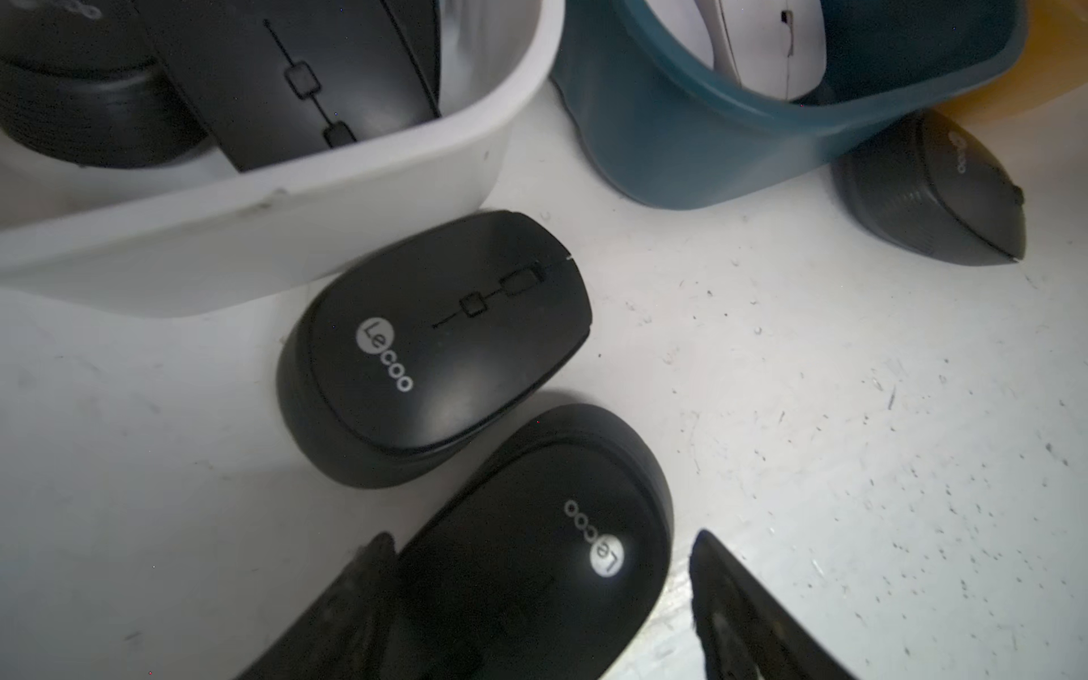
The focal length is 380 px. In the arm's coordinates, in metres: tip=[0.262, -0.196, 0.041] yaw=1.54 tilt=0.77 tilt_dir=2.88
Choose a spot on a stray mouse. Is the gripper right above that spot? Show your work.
Stray mouse: at (534, 570)
Spot straight below the gripper: (539, 545)
Offset right in the picture ≈ -0.001 m
Offset up in the picture ≈ -0.006 m
Picture right, in the arm's axes = (cos(yaw), sin(yaw)) = (cos(1.54), sin(1.54)) = (0.031, 1.000)
Picture up, in the arm's axes = (-sin(yaw), cos(yaw)) = (-1.000, 0.031)
Move = offset right × picture right + offset up × picture up = -0.001 × (0.031, 1.000) + (-0.006) × (-1.000, 0.031) = (0.006, -0.001) m
Goal = tip + move = (0.262, -0.196) + (0.006, -0.001) = (0.268, -0.197) m
Distance to move = √(0.006² + (-0.001)²) = 0.006 m
Lined up (within 0.02 m)? 0.006 < 0.02, so yes
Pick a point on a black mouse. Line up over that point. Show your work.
Black mouse: at (455, 319)
Spot straight below the gripper: (539, 545)
Offset right in the picture ≈ -0.024 m
Offset up in the picture ≈ 0.054 m
Picture right, in the arm's axes = (cos(yaw), sin(yaw)) = (cos(1.54), sin(1.54)) = (0.031, 1.000)
Picture up, in the arm's axes = (-sin(yaw), cos(yaw)) = (-1.000, 0.031)
Move = offset right × picture right + offset up × picture up = -0.024 × (0.031, 1.000) + 0.054 × (-1.000, 0.031) = (-0.055, -0.022) m
Goal = tip + move = (0.262, -0.196) + (-0.055, -0.022) = (0.207, -0.218) m
Distance to move = √((-0.055)² + (-0.022)²) = 0.059 m
Lined up to begin with (within 0.02 m)? 0.059 ≥ 0.02, so no
